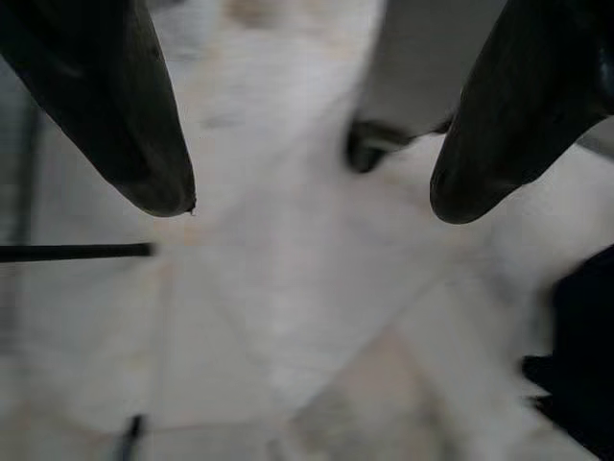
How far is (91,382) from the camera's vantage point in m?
0.762

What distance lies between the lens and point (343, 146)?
620mm

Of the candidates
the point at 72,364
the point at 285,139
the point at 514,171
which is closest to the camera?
the point at 514,171

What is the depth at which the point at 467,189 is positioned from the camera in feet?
0.287

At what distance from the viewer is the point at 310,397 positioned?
63.8 cm

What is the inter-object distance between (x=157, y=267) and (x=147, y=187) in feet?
2.048

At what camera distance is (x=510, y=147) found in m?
0.069

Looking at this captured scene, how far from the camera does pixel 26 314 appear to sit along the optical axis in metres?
0.771

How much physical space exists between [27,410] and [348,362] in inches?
26.26

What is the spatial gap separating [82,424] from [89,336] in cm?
18.2

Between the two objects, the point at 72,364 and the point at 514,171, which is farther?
the point at 72,364

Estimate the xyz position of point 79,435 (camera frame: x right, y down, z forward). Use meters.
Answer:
(-0.456, 0.396, 0.771)

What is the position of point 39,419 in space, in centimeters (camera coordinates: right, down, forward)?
(-53.8, 36.6, 77.8)

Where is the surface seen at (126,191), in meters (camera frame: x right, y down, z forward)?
(-0.039, -0.010, 0.083)

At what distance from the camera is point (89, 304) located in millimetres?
742

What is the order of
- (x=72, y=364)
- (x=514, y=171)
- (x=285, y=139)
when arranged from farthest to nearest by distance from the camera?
1. (x=72, y=364)
2. (x=285, y=139)
3. (x=514, y=171)

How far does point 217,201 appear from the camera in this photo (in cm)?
62.1

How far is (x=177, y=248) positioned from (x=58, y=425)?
1.580 feet

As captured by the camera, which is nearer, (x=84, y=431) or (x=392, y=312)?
(x=392, y=312)

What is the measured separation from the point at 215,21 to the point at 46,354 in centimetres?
71.0

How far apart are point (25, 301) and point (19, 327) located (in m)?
0.055

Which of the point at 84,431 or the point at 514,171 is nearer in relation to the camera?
the point at 514,171

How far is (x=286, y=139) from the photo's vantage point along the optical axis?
2.025ft
